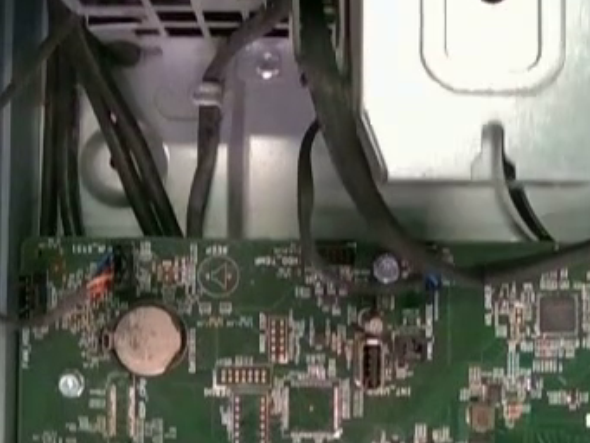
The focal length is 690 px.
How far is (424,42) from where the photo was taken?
129mm

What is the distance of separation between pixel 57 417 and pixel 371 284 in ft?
0.340

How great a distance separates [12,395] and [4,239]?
47 mm

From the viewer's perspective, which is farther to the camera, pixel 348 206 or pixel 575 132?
pixel 348 206

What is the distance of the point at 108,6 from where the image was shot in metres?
0.190

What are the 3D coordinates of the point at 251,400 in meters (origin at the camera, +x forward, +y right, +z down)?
(0.207, -0.013, 0.054)

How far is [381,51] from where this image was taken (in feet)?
0.424

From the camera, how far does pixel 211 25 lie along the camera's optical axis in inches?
8.13

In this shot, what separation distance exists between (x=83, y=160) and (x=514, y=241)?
14.1cm

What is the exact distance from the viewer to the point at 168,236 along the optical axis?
0.219 meters

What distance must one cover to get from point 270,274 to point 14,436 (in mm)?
93

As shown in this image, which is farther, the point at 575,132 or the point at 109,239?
the point at 109,239

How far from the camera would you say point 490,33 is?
5.09 inches

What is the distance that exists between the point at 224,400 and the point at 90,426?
4.1 centimetres

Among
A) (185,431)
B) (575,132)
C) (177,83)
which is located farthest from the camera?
(177,83)

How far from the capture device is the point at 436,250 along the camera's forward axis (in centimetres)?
20.9

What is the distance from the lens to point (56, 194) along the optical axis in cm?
22.4

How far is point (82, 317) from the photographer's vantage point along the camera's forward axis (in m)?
0.208

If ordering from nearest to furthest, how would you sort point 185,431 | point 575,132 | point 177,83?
1. point 575,132
2. point 185,431
3. point 177,83

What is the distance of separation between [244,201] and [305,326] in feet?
0.151

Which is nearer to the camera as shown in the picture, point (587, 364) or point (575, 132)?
point (575, 132)

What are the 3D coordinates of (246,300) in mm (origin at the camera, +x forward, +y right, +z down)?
(208, -15, 24)

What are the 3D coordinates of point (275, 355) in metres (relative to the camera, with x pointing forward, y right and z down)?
(0.207, -0.006, 0.041)
